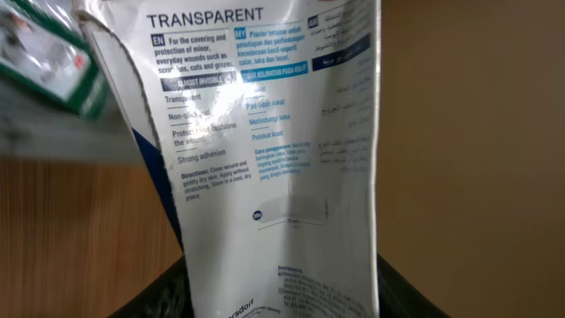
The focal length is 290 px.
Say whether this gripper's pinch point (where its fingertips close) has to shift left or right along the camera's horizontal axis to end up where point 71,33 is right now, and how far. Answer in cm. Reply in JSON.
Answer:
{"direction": "left", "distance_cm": 24.8}

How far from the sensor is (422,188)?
590 mm

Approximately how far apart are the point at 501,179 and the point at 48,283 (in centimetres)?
76.4

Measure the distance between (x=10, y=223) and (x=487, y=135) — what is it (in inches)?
30.19

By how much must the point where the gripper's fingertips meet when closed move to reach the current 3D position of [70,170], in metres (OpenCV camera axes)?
(-0.305, -0.019, 0.311)

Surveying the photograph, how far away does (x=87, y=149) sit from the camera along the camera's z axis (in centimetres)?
42.5

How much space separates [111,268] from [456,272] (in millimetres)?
637

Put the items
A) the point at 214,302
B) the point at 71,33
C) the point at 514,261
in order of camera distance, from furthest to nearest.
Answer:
the point at 514,261 → the point at 71,33 → the point at 214,302

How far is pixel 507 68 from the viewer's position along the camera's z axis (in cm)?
53.9

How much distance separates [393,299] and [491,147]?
612mm

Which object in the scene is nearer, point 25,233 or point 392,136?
point 25,233

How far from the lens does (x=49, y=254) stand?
0.39 meters

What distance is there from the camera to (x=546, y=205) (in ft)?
1.65

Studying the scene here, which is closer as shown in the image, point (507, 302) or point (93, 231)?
point (93, 231)

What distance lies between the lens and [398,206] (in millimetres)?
608

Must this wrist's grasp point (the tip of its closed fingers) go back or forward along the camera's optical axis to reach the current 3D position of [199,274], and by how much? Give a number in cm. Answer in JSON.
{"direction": "back", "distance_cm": 2.3}

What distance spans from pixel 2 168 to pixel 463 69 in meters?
0.76

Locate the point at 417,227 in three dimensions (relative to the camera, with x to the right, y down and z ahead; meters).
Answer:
(0.276, 0.140, 0.591)

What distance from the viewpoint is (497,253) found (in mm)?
529

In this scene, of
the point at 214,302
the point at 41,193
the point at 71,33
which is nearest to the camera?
the point at 214,302

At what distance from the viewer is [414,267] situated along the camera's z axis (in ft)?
1.93

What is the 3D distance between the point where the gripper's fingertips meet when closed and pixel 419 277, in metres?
0.60

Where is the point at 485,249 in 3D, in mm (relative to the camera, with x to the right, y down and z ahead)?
(383, 170, 537)

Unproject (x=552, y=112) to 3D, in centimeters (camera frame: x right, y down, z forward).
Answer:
(48.0, -8.5, 50.7)

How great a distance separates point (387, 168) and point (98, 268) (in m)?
0.57

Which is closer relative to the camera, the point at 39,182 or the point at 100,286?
the point at 39,182

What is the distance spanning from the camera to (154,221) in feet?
1.83
